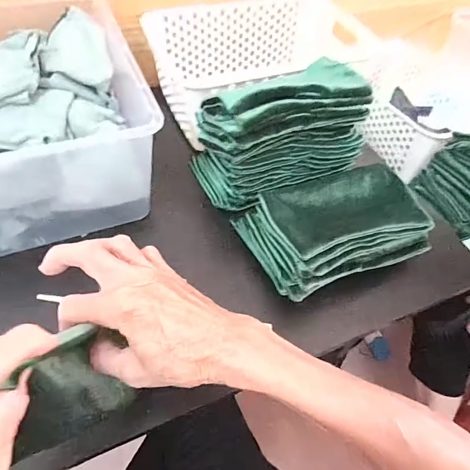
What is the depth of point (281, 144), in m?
0.386
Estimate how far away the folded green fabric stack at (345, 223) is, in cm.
39.7
